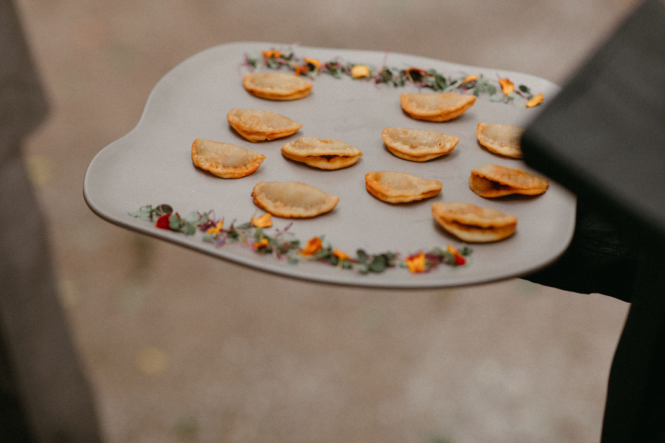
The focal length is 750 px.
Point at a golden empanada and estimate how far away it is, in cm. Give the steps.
Position in the image: (292, 199)
Edges: (251, 194), (336, 204)
Span in the image = sqrt((336 - 251)**2 + (204 - 194)**2) = 86 px
Actual span ~ 6.9 cm
Distance = focal length * actual span / span in the image = 750 * 6.9 / 86 = 60.2 cm
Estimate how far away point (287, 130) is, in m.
0.677
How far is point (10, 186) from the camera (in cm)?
74.1
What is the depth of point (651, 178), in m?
0.437
